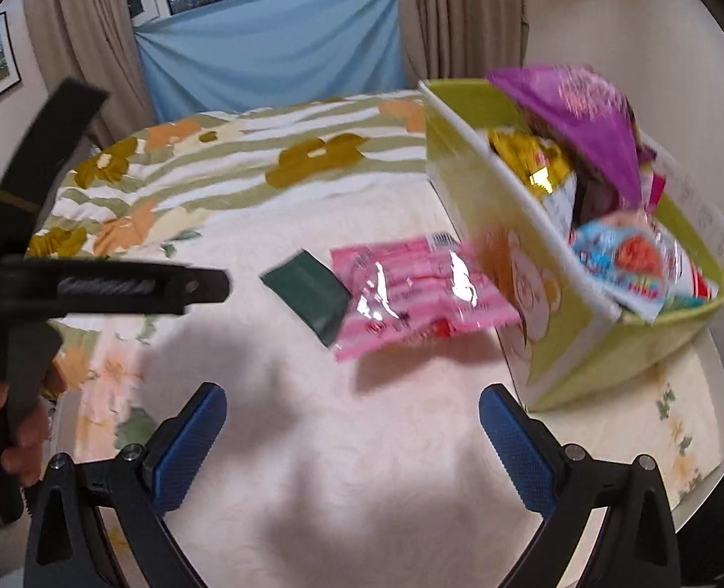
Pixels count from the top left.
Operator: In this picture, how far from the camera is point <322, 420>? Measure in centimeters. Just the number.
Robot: 19.8
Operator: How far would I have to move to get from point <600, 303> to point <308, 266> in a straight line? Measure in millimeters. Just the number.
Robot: 237
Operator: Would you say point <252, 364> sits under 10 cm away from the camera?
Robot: No
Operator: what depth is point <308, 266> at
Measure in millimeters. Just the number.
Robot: 279
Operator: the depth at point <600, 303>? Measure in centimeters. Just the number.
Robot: 9.3
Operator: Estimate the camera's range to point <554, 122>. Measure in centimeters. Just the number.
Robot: 15.0
